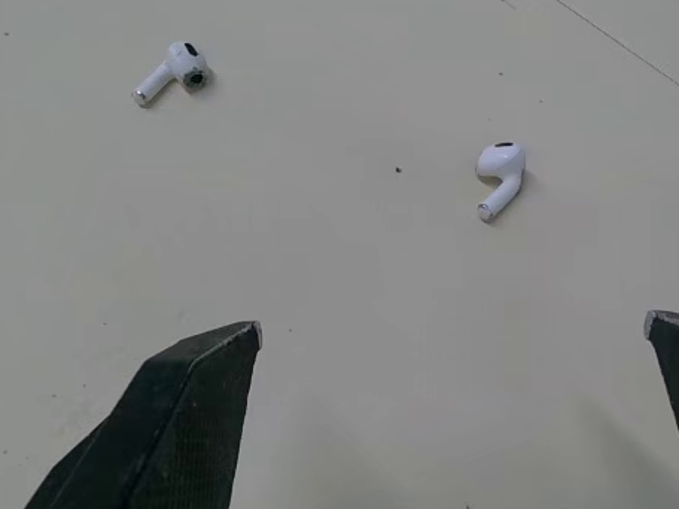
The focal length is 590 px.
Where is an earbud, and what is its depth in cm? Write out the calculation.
Pixel: (185, 66)
Endpoints: (145, 79), (205, 60)
Size in pixels = √((205 − 145)² + (79 − 60)²) = 63 px
Actual size ≈ 2.3 cm
Distance = focal length × actual size / size in pixels = 590 × 2.3 / 63 = 21.5 cm
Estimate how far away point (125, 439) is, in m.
0.063
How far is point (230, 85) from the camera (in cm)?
23.4
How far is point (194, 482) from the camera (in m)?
0.071
